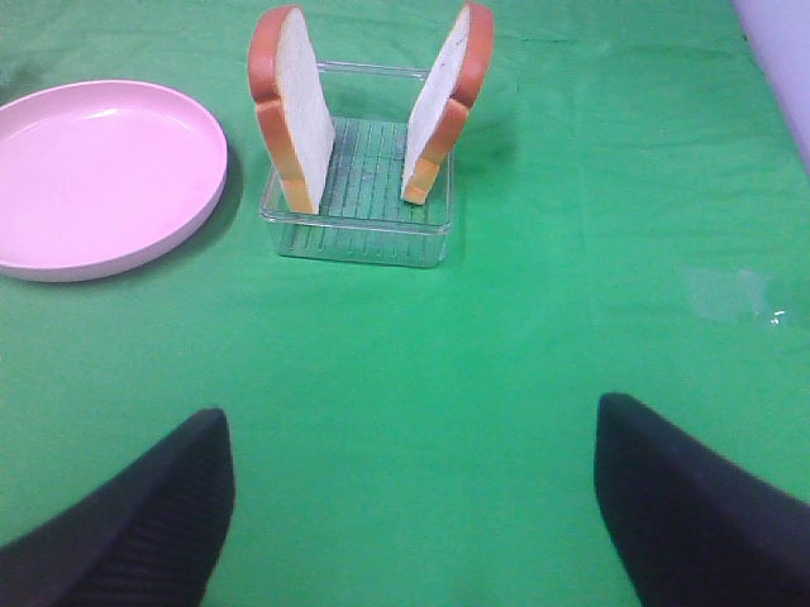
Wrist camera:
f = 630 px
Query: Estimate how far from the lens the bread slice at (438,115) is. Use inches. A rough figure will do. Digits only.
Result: 18
